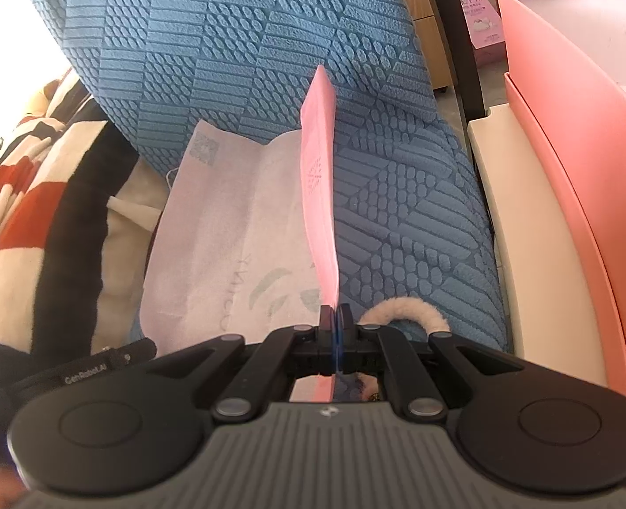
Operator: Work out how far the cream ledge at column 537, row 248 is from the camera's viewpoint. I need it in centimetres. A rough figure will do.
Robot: Depth: 18 cm.
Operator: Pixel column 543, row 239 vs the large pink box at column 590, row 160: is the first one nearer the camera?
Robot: nope
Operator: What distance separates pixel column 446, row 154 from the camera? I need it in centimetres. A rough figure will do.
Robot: That's 25 cm.
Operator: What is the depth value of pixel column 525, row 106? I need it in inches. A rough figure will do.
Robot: Roughly 8 in.
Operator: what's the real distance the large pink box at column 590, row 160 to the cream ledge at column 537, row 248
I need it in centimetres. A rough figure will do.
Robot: Straight line: 7 cm.
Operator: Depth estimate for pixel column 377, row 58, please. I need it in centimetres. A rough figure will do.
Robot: Pixel column 377, row 58 sits about 24 cm away.
